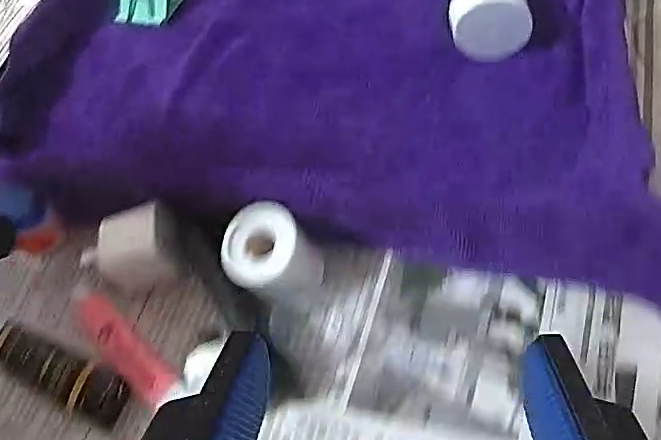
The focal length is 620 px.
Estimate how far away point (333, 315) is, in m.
0.226
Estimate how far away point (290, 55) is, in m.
0.302
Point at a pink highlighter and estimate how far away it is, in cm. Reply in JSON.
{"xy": [125, 351], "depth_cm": 21.8}
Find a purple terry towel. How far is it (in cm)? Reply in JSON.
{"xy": [309, 81], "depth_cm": 28.9}
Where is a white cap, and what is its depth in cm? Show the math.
Pixel: (492, 26)
Endpoints: (451, 28), (529, 9)
Size in the image = sqrt((529 - 451)^2 + (28 - 9)^2) = 80 px
True size ≈ 3.5 cm
Depth = focal length * true size / size in the image = 620 * 3.5 / 80 = 27.1 cm
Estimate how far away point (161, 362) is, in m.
0.215
